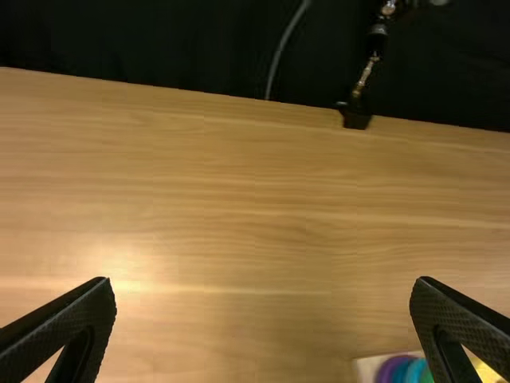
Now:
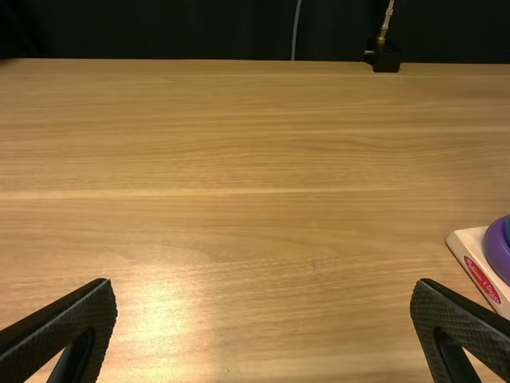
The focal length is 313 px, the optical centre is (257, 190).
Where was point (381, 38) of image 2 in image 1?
[356, 92]
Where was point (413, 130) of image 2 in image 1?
[361, 217]
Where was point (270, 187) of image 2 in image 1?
[218, 288]
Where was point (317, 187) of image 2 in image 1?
[260, 290]
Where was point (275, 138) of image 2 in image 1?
[232, 221]
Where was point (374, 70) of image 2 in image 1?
[344, 125]
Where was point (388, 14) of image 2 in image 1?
[366, 73]
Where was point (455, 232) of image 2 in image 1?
[361, 360]
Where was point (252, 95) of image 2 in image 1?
[218, 155]
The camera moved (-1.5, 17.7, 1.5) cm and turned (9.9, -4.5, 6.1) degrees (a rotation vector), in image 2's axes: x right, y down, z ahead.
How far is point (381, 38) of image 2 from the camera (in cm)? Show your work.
Same point in image 1: (356, 92)
Lens distortion: small
With the camera's turn undone = (356, 92) rotated by (-9.9, 4.5, -6.1) degrees = (371, 136)
Shift in y = 136 − 38 = 98 px
Pixels from centre = 136 − 190 = -54 px
Depth = (focal length × move down − pixels from centre × move ahead) / shift = (313 × 17.7 − (-54) × 1.5) / 98 = (5540.1 − (-81)) / 98 = 5621.1 / 98 = 57.4 cm
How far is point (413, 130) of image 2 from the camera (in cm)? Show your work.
Same point in image 1: (361, 217)
Lens distortion: small
With the camera's turn undone = (361, 217) rotated by (-9.9, 4.5, -6.1) degrees = (398, 261)
Shift in y = 261 − 130 = 131 px
Pixels from centre = 261 − 190 = 71 px
Depth = (focal length × move down − pixels from centre × move ahead) / shift = (313 × 17.7 − 71 × 1.5) / 131 = (5540.1 − 106.5) / 131 = 5433.6 / 131 = 41.5 cm
